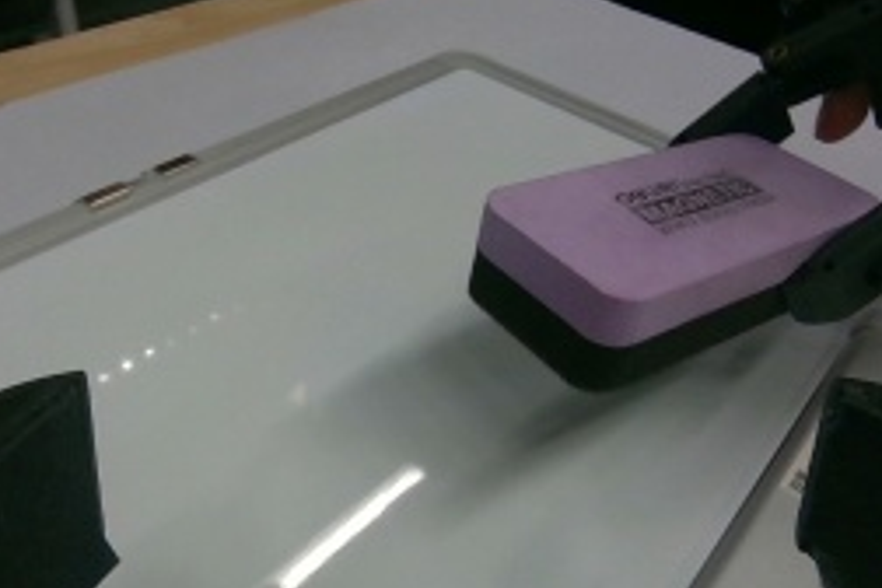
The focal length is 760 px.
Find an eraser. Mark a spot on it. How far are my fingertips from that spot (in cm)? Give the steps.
Where the fingertips would meet: at (442, 429), depth ≈ 11.4 cm
Eraser: at (642, 246), depth ≈ 17.3 cm
Ahead = object depth − fingertip depth = 17.3 − 11.4 = 5.9 cm
Right of the fingertips ≈ 5.1 cm
Down from the fingertips ≈ -3.8 cm
Total distance = √(ahead² + right² + down²) = √(5.9² + 5.1² + (-3.8)²) = 8.7 cm
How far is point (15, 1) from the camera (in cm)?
190.4
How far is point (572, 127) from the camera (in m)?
0.38
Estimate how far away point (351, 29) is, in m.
0.46
